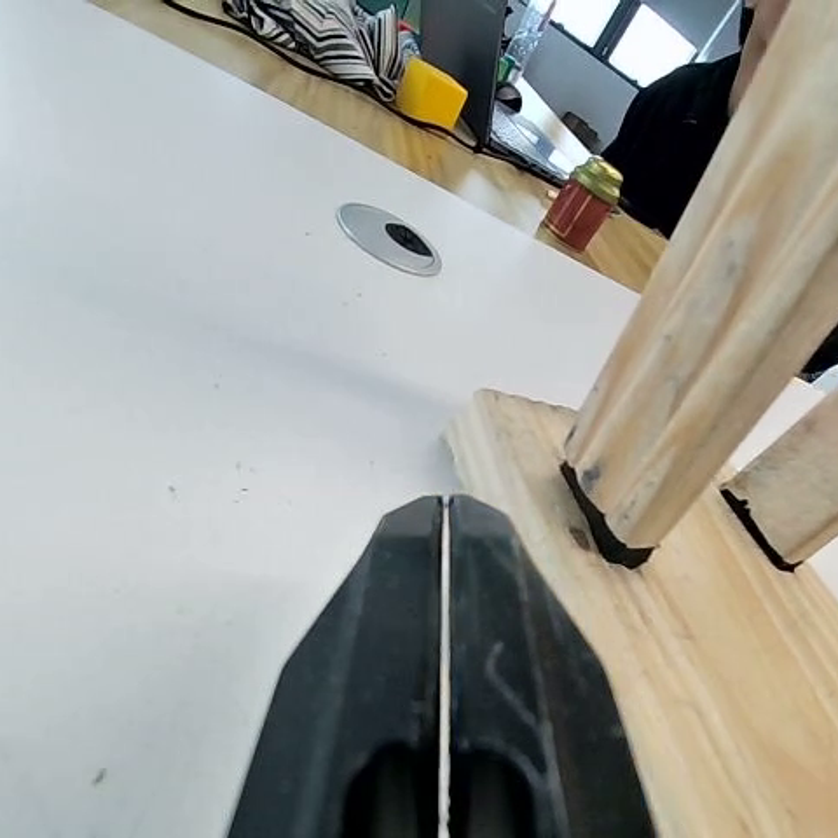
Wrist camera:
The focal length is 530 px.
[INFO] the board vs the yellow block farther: the yellow block
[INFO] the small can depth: 49.6 cm
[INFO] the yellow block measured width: 6.5 cm
